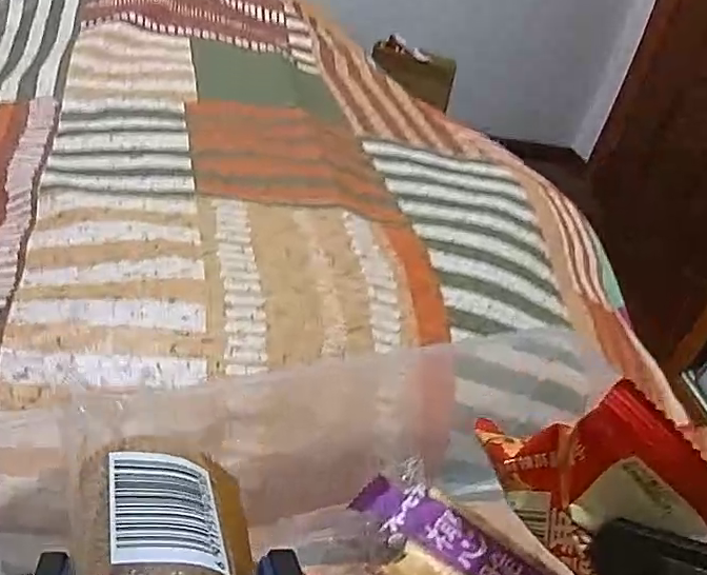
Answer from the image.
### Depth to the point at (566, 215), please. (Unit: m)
0.504 metres

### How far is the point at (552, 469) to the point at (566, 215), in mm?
364 millimetres

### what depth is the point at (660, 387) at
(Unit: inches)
17.5 inches

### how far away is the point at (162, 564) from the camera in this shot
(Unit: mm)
100 millimetres

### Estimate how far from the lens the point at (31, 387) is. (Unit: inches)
8.1 inches

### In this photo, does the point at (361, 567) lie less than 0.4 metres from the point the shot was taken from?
yep

